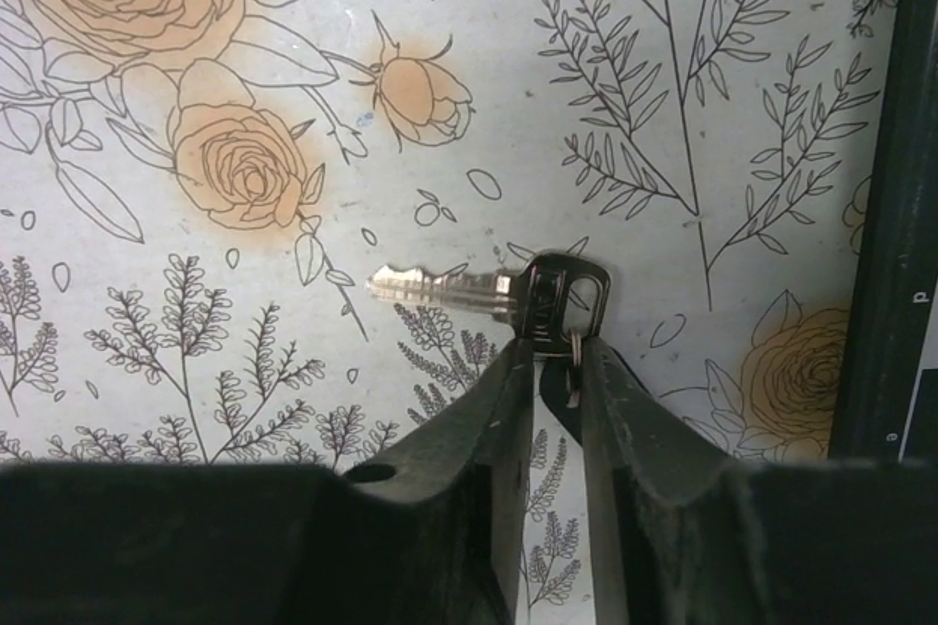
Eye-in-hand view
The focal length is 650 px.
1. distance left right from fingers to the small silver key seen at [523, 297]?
Left: 0.7 cm
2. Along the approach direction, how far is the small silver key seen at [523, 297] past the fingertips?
0.8 cm
